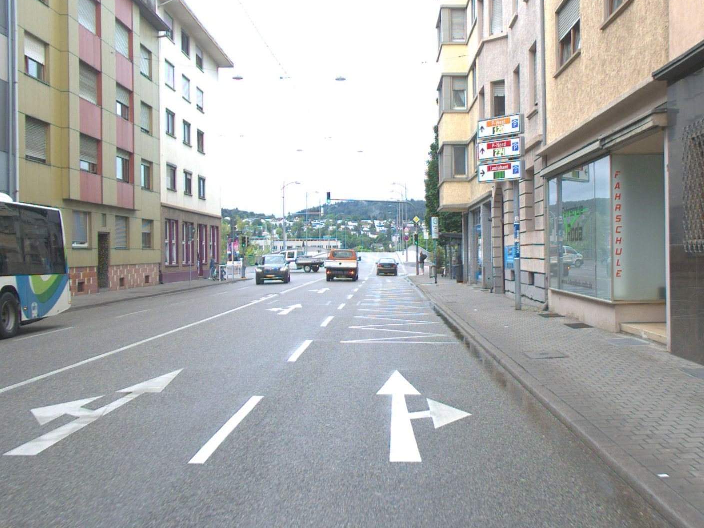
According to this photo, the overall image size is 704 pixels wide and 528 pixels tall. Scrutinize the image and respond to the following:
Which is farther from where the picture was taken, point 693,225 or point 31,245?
point 31,245

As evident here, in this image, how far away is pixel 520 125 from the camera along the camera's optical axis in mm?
22571

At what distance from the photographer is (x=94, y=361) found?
1266 centimetres

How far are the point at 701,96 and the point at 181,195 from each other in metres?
43.9

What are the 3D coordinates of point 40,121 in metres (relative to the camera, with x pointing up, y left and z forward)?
(5.13, 11.70, 31.24)

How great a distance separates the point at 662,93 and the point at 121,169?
110 feet

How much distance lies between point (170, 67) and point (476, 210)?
22079mm

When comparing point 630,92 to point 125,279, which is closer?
point 630,92

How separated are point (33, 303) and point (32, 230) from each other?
9.07 ft

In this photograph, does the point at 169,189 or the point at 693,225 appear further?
the point at 169,189

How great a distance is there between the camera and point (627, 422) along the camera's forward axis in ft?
24.1

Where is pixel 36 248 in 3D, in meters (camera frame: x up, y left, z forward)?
(0.35, 7.17, 18.95)

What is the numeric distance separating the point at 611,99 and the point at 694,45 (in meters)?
4.01

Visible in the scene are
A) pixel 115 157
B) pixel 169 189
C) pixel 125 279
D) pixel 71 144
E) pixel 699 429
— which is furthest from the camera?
pixel 169 189

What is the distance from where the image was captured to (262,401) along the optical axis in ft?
30.4

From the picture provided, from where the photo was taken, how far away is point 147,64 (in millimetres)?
44893

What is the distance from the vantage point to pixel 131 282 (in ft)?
136

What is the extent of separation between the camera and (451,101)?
38818 mm

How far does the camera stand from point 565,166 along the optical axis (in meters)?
17.0

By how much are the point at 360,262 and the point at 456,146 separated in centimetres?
1472

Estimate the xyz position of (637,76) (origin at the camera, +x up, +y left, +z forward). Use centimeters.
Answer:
(290, -462, 1275)

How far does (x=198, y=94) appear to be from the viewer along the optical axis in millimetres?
56877

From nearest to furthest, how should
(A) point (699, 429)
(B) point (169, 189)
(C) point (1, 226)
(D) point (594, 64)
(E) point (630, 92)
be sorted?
(A) point (699, 429)
(E) point (630, 92)
(D) point (594, 64)
(C) point (1, 226)
(B) point (169, 189)
